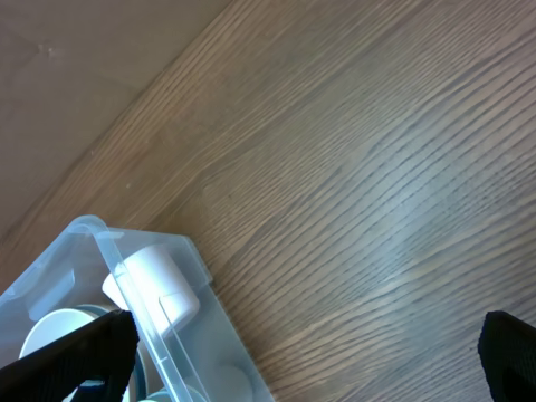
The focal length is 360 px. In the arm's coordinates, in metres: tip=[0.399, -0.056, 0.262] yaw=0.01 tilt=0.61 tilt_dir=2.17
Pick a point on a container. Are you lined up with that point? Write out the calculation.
Container: at (58, 284)
Where the gripper would land if it went straight down: (408, 253)
Error right in the picture ≈ -0.352 m
Error up in the picture ≈ -0.037 m
Picture right, in the arm's axes = (cos(yaw), sin(yaw)) = (cos(0.01), sin(0.01)) = (1.000, 0.010)
Picture up, in the arm's axes = (-sin(yaw), cos(yaw)) = (-0.010, 1.000)
Move = error right × picture right + error up × picture up = -0.352 × (1.000, 0.010) + (-0.037) × (-0.010, 1.000) = (-0.352, -0.041) m
Target = tip + move = (0.399, -0.056) + (-0.352, -0.041) = (0.047, -0.097) m
Length of the move = √((-0.352)² + (-0.041)²) = 0.354 m
Lined up (within 0.02 m)? 0.354 ≥ 0.02, so no
